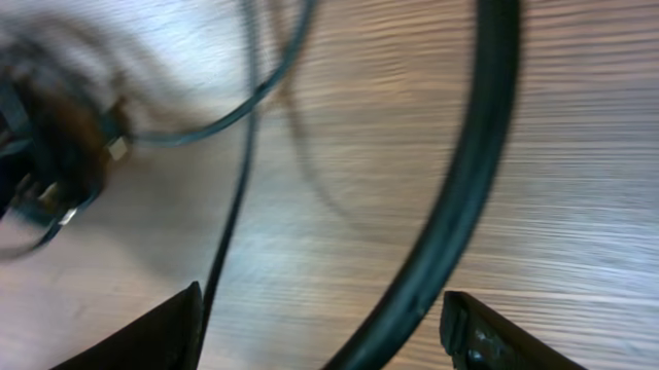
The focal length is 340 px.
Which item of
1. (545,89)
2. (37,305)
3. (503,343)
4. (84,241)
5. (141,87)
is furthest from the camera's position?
(37,305)

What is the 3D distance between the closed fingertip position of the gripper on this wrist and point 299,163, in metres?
0.114

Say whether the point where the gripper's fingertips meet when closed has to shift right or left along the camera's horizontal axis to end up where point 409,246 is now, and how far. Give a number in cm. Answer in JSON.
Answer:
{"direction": "right", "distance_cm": 5.1}

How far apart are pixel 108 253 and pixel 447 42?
29.4 cm

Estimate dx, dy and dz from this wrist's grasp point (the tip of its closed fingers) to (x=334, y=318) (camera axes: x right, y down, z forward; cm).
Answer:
(0.6, 6.4, 15.1)

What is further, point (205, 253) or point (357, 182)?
point (205, 253)

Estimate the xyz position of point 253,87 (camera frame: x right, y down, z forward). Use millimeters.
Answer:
(-40, -53, 184)

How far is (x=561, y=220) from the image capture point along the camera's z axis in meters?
0.175

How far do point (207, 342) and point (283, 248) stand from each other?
143 millimetres

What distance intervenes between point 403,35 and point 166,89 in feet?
0.453

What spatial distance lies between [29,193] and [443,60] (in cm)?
28.2

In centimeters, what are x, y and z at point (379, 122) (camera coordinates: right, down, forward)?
(2.8, -3.2, 17.6)

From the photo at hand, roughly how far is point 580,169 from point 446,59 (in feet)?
0.281

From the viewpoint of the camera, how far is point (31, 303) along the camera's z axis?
343 millimetres

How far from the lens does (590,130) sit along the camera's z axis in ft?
0.503

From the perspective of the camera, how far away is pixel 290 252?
228mm

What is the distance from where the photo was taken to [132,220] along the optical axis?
252 millimetres

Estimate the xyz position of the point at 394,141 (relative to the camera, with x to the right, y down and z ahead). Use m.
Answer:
(0.037, -0.023, 0.178)

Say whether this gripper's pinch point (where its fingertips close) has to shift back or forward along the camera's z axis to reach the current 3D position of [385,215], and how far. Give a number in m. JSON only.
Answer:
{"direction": "forward", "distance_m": 0.104}

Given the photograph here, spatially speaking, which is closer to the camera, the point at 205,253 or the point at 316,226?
the point at 316,226

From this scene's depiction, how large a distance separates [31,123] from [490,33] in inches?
10.86

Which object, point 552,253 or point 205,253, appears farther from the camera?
point 205,253

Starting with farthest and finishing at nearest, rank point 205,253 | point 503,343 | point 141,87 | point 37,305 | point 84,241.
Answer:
point 37,305, point 84,241, point 205,253, point 141,87, point 503,343

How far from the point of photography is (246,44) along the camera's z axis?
174mm

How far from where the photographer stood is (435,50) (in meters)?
0.155

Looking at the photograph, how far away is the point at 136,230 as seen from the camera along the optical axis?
0.840ft

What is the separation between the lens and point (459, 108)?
163 millimetres
